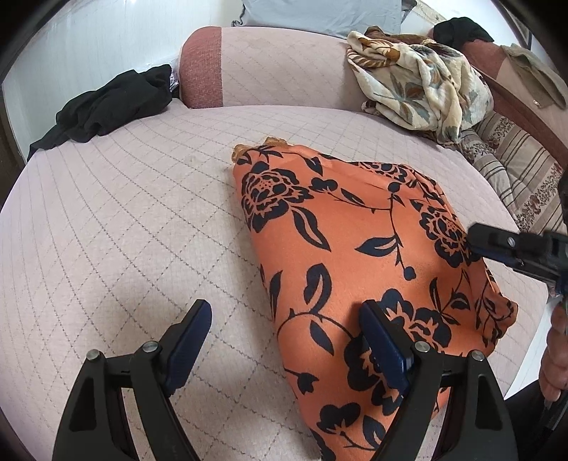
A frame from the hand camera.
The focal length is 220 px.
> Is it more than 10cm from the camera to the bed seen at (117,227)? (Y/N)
Y
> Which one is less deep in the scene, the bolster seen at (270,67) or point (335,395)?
point (335,395)
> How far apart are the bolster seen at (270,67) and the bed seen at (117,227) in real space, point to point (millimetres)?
462mm
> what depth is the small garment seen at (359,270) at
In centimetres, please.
13.2cm
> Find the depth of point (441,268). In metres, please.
0.152m
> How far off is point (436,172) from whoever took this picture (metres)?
0.372m
